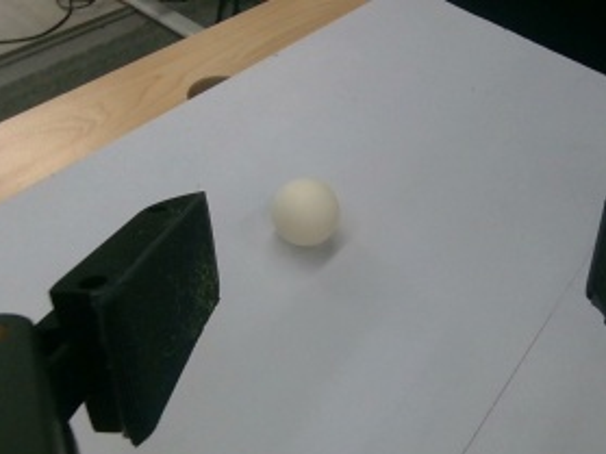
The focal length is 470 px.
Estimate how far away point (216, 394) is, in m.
0.228
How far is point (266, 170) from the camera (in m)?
0.321
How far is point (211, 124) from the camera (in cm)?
34.2
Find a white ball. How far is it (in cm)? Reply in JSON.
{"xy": [305, 207], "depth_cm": 26.2}
